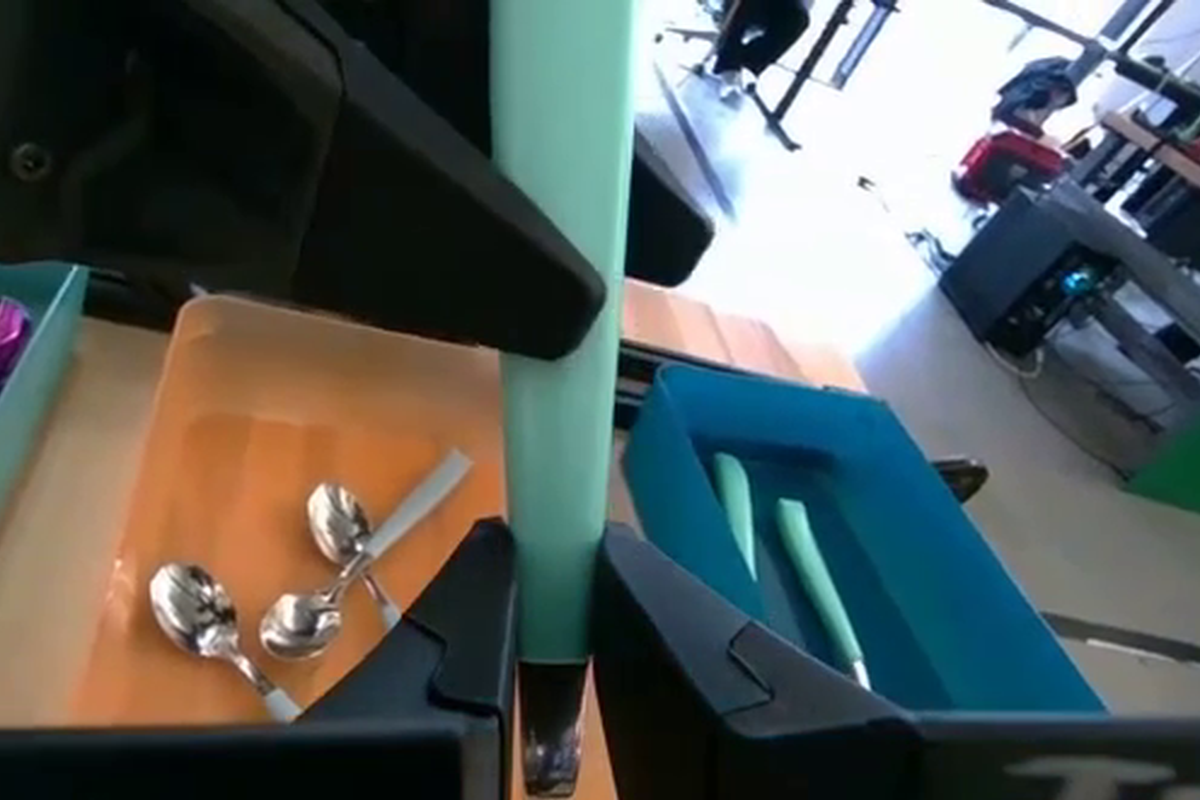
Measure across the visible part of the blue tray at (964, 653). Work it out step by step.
Physical span ≈ 26.7 cm
Edges: (650, 402), (1090, 687)
Apparent span = √((1090 − 650)² + (687 − 402)²) = 524 px
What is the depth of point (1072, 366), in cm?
311.1
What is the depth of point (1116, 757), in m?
0.035
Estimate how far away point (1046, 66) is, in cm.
355.8
